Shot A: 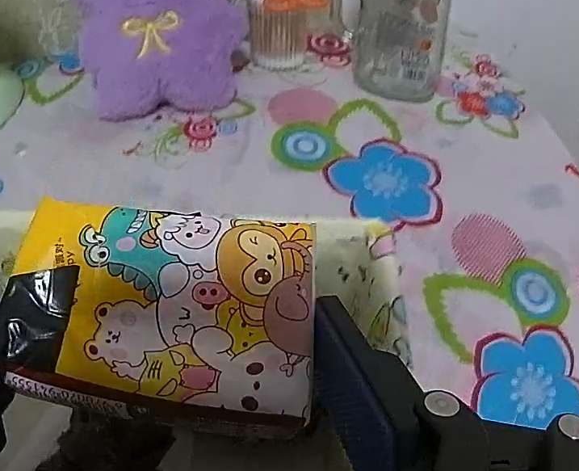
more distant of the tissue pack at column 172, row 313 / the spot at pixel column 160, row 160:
The spot at pixel column 160, row 160.
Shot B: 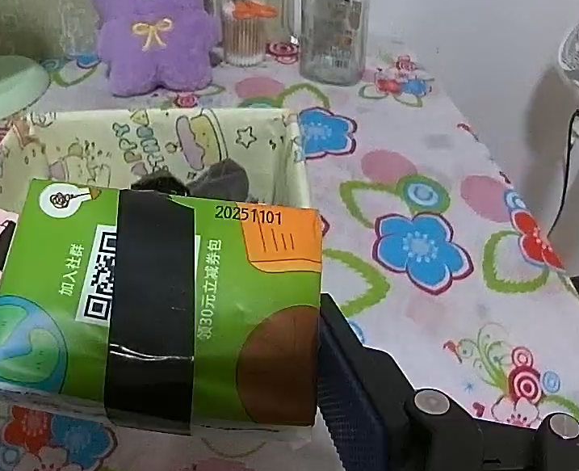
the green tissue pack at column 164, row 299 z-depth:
4.0 in.
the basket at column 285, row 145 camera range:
12.4 in.
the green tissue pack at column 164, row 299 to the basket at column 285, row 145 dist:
8.9 in.
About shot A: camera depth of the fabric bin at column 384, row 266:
6.7 in.
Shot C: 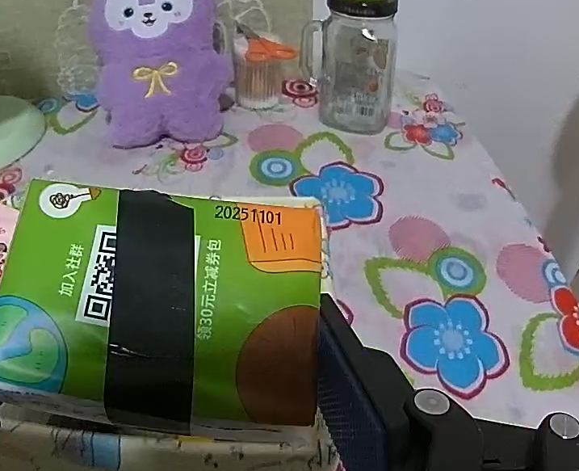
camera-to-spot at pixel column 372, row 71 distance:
18.6 in.
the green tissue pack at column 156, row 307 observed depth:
4.0 in.
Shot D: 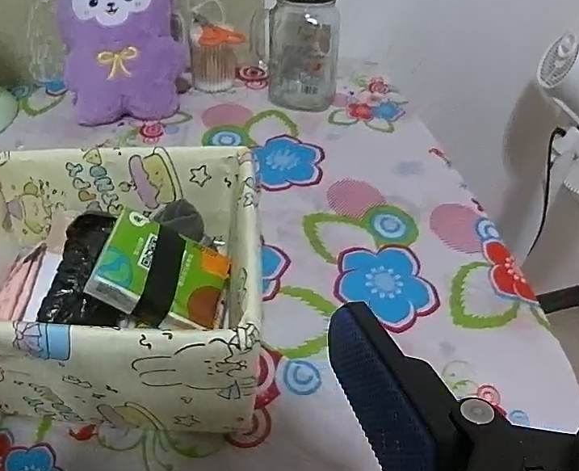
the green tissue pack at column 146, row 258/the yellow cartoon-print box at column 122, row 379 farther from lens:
The green tissue pack.
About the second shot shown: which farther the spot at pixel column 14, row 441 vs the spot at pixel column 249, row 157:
The spot at pixel column 249, row 157.
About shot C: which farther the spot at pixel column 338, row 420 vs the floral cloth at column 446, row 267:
The floral cloth at column 446, row 267.
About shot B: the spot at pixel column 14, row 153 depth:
11.5 in.
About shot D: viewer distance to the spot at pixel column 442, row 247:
16.0 in.
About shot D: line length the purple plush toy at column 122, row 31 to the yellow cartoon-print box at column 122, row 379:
15.8 in.
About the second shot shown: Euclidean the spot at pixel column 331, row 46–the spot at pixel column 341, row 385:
19.4 in.
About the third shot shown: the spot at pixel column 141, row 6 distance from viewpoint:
17.5 in.
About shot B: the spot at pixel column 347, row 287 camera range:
13.7 in.
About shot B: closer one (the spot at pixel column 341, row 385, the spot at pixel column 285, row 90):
The spot at pixel column 341, row 385.
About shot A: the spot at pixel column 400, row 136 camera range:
15.0 in.
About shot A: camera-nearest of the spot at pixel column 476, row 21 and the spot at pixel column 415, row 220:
The spot at pixel column 415, row 220.
